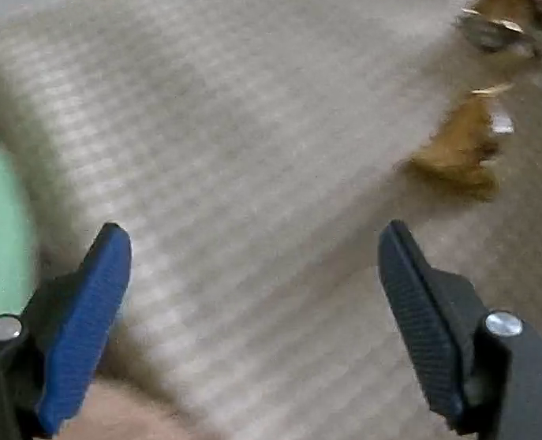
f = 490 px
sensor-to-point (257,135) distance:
253mm
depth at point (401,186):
246mm
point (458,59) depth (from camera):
283mm
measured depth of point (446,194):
246mm
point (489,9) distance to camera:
267mm
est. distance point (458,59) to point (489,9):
39mm
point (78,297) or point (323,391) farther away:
Point (323,391)
